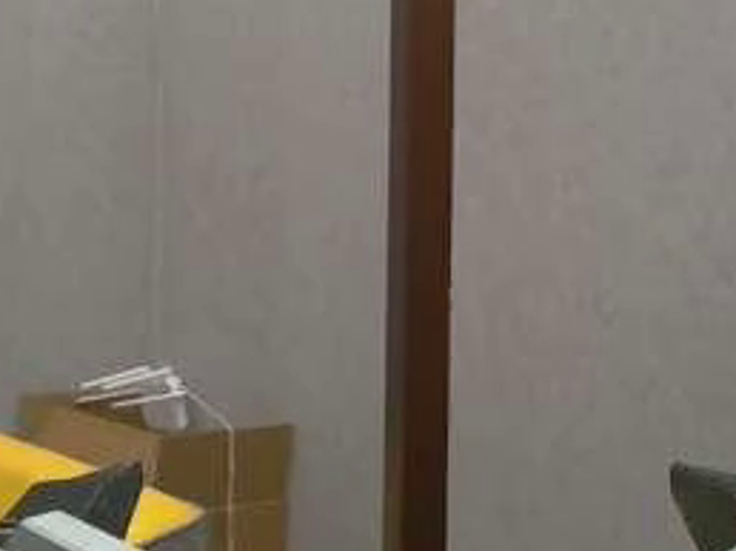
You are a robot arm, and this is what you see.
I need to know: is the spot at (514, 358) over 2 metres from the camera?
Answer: no
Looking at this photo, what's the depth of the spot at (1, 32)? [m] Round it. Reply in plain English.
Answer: Close to 2.4 metres.
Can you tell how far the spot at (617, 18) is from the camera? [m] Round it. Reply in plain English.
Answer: 1.6 metres from the camera.
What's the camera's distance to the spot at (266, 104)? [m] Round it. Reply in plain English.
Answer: 1.9 metres, roughly.
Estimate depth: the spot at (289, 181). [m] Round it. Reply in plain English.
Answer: It's 1.9 metres away.
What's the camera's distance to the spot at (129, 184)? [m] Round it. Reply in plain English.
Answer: Depth: 2.6 metres.
